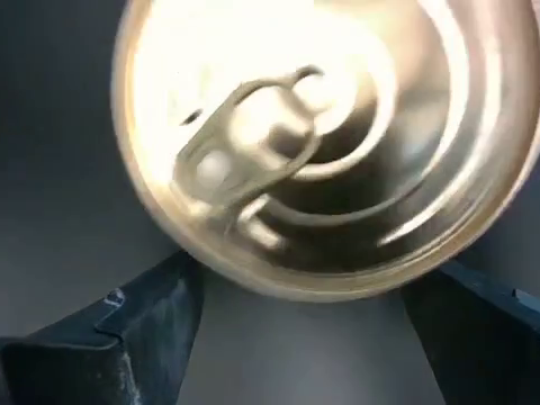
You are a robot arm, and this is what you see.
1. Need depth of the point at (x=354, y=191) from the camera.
Somewhere near 3.2 inches.
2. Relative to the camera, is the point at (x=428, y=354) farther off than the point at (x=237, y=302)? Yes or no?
no
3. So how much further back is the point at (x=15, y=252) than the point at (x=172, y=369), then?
2.5 inches, approximately.
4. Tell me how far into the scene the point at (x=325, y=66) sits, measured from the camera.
3.2 inches or so.
